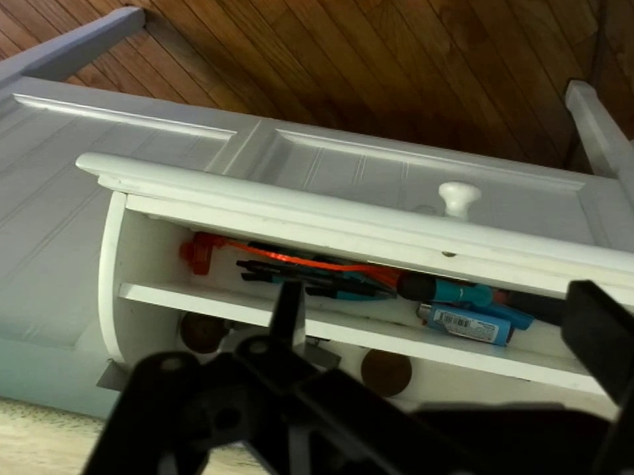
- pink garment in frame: no
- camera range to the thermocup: not in view
